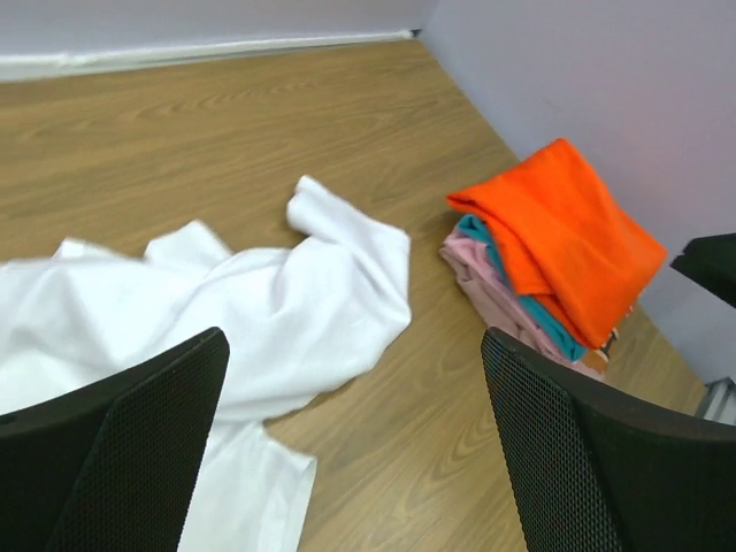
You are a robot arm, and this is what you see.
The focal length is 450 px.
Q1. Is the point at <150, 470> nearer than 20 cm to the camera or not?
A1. yes

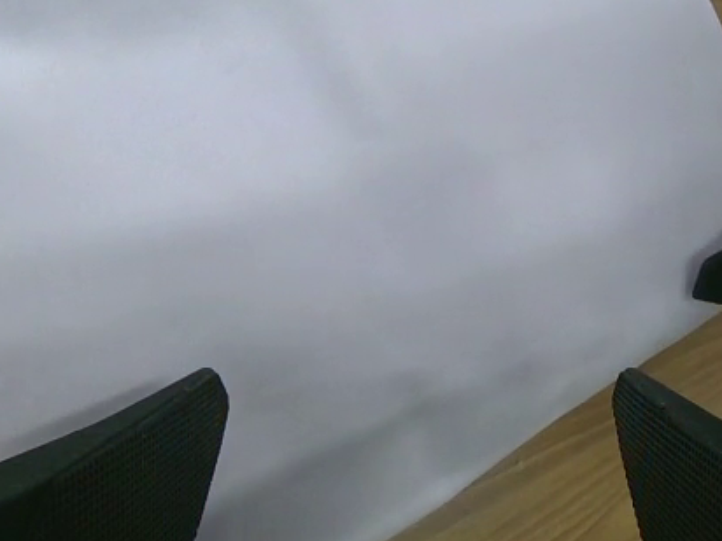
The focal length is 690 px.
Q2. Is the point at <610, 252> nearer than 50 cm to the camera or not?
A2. yes

